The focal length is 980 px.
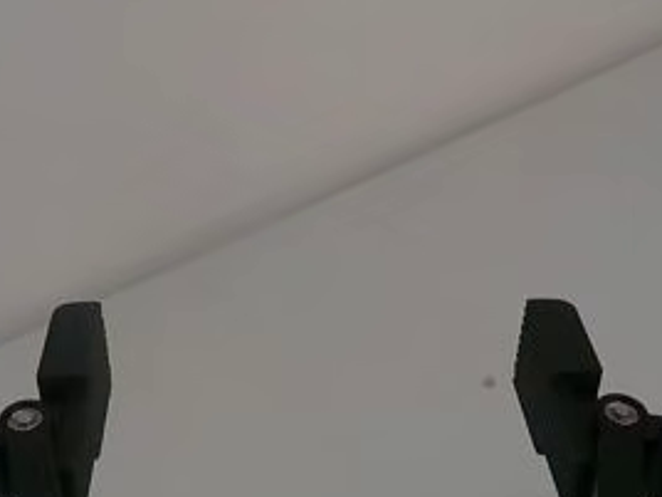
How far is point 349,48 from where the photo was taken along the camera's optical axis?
0.488 m

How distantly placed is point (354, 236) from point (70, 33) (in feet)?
0.570

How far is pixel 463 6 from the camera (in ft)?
1.714

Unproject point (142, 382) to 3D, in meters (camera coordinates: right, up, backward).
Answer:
(-0.083, -0.058, -0.422)

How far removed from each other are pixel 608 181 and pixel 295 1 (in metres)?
0.179

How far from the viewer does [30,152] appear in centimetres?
41.1

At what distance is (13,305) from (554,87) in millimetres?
338

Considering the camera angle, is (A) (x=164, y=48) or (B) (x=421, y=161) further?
(B) (x=421, y=161)

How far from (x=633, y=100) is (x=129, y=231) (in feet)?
0.968

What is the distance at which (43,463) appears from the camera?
5.60 inches

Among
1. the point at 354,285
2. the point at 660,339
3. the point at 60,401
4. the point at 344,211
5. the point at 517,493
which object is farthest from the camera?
the point at 344,211

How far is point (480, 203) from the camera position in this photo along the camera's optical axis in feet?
1.629

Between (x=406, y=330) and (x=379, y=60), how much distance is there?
156 mm

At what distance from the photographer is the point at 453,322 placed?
16.41 inches

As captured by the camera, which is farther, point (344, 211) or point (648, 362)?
point (344, 211)

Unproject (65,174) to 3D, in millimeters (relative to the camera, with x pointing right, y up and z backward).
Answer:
(-118, 33, -425)

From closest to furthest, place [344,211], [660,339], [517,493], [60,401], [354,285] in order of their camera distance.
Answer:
1. [60,401]
2. [517,493]
3. [660,339]
4. [354,285]
5. [344,211]

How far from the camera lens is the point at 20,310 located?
1.466 feet

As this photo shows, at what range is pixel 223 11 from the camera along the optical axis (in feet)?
1.437

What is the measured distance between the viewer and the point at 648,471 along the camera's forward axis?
14.6 centimetres

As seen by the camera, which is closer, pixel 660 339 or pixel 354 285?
pixel 660 339

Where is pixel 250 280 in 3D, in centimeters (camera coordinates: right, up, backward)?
(-3.9, -1.5, -47.3)

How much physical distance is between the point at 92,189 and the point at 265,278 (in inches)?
3.71
